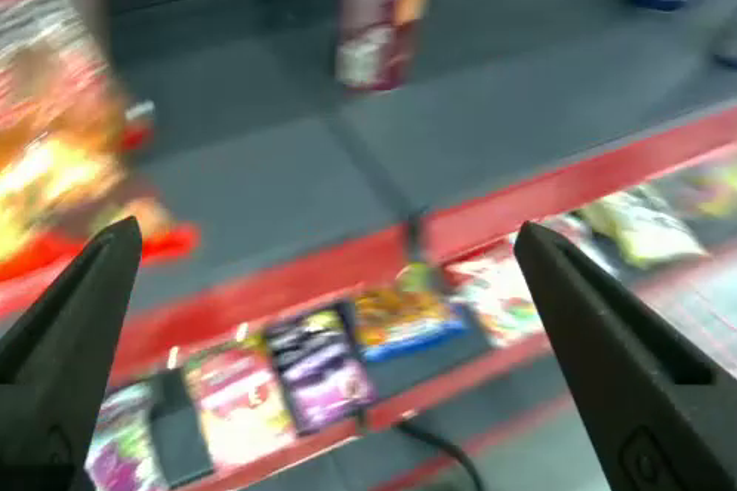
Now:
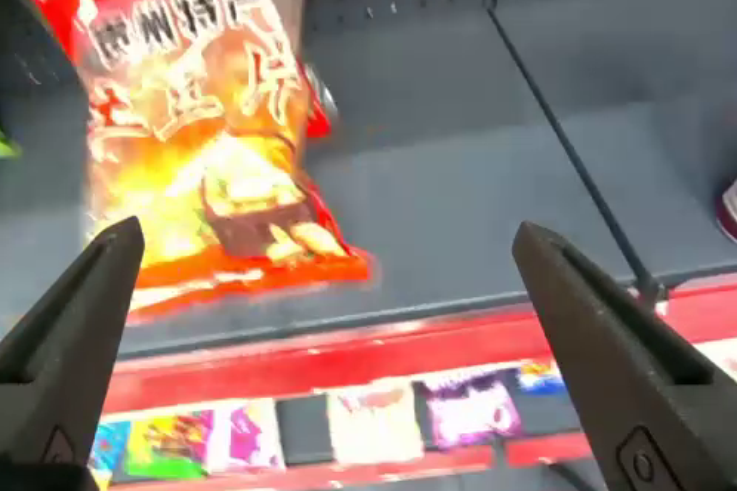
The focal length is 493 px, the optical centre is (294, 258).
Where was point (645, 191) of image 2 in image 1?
[399, 153]
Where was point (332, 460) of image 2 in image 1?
[213, 470]
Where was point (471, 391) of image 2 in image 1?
[326, 373]
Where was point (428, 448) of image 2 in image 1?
[299, 434]
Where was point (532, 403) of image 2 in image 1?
[382, 367]
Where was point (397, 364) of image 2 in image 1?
[232, 319]
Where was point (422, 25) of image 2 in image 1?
[217, 50]
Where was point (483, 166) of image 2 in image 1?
[279, 151]
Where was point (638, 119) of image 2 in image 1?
[388, 104]
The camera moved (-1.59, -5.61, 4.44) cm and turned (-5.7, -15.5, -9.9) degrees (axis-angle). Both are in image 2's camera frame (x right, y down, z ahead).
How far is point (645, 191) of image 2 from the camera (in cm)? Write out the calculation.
Same point in image 1: (399, 153)
Lens distortion: small
Corrected for the turn = (399, 153) rotated by (5.7, 15.5, 9.9) degrees = (580, 121)
Disparity in y = 121 − 191 = -70 px
Pixels from centre = 121 − 258 = -137 px
Depth = (focal length × move down − pixels from centre × move ahead) ÷ disparity = (493 × (-5.61) − (-137) × 4.44) ÷ (-70) = (-2765.73 − (-608.28)) ÷ (-70) = -2157.45 ÷ (-70) = 30.8 cm
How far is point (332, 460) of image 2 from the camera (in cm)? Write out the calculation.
Same point in image 1: (213, 470)
Lens distortion: small
Corrected for the turn = (213, 470) rotated by (5.7, 15.5, 9.9) degrees = (318, 406)
Disparity in y = 406 − 460 = -54 px
Pixels from centre = 406 − 258 = 148 px
Depth = (focal length × move down − pixels from centre × move ahead) ÷ disparity = (493 × (-5.61) − 148 × 4.44) ÷ (-54) = (-2765.73 − 657.12) ÷ (-54) = -3422.85 ÷ (-54) = 63.4 cm
